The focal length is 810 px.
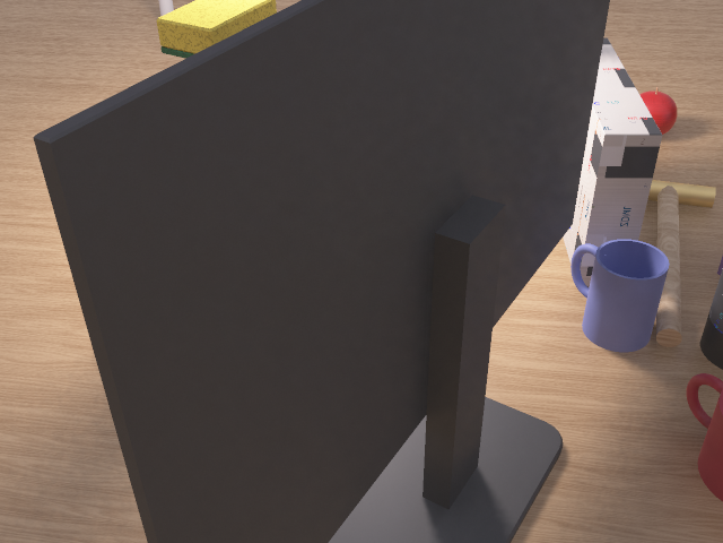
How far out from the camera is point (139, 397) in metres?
0.323

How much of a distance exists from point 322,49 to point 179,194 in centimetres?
10.1

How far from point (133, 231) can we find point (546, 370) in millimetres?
614

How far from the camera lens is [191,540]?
393 millimetres

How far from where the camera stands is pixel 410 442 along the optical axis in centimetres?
74.3

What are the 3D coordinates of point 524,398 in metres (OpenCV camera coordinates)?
(0.159, 0.124, 0.800)

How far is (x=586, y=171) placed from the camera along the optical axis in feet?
2.948

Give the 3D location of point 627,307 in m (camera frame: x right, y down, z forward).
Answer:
(0.263, 0.035, 0.816)

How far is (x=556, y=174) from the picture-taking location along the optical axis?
741 millimetres

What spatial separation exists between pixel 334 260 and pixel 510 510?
13.91 inches

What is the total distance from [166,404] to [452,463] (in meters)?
0.357

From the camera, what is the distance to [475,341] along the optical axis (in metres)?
0.597

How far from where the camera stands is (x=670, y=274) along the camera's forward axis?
0.915m

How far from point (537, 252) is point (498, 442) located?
179 millimetres

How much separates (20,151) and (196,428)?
1009 millimetres

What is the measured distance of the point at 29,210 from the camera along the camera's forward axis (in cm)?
109.2

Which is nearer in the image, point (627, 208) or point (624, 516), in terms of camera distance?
point (624, 516)

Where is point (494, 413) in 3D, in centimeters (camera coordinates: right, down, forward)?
(12.5, 13.3, 77.1)

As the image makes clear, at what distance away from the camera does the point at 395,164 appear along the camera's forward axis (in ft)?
1.497
